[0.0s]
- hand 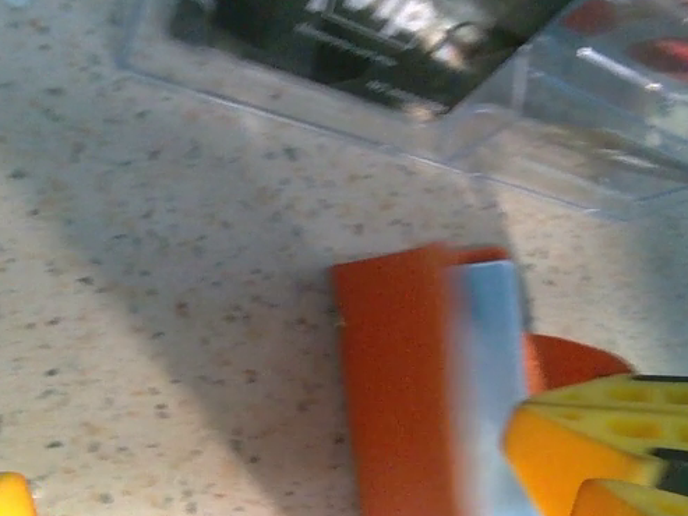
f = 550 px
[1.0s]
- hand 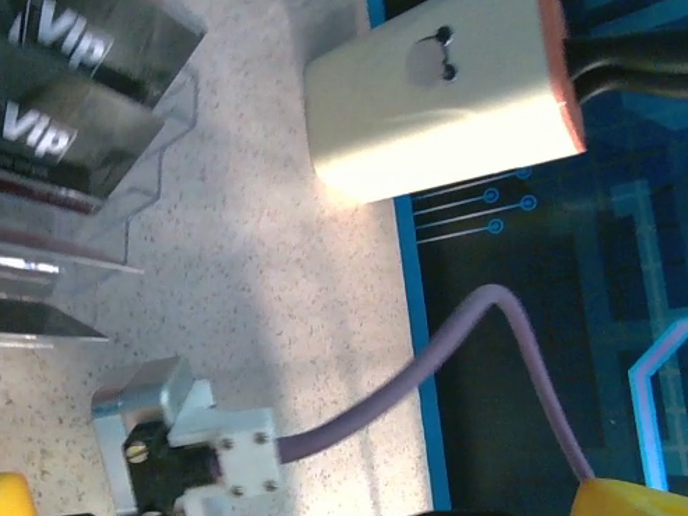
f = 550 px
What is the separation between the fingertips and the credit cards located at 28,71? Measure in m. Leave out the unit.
0.158

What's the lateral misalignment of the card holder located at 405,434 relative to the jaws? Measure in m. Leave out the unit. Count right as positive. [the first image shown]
+0.025

